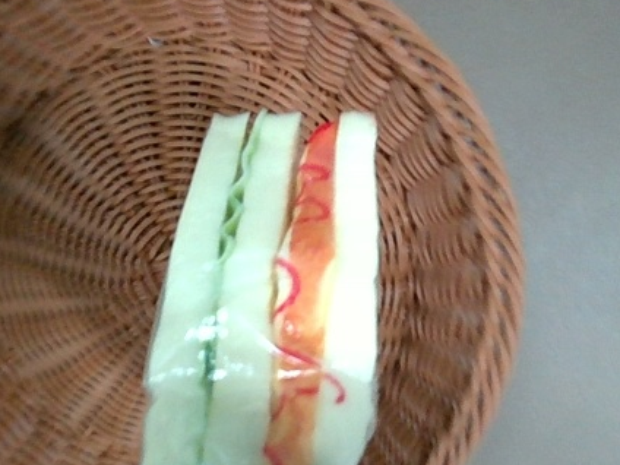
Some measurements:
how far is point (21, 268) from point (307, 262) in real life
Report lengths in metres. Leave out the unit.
0.209
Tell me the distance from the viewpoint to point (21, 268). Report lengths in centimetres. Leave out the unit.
28.0
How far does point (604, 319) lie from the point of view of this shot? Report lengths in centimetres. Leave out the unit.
28.4
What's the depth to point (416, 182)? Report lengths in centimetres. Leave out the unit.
25.4
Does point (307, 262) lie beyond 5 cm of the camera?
yes
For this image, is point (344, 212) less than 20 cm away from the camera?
yes
